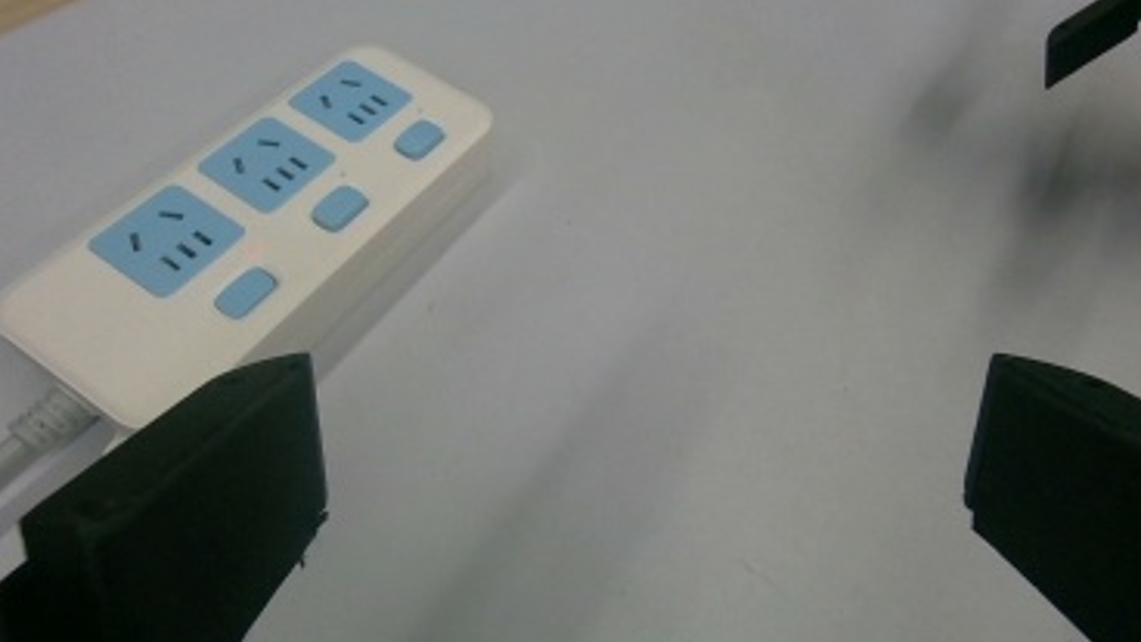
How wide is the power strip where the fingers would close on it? Around 78 millimetres across.
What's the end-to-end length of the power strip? My estimate is 165 millimetres.
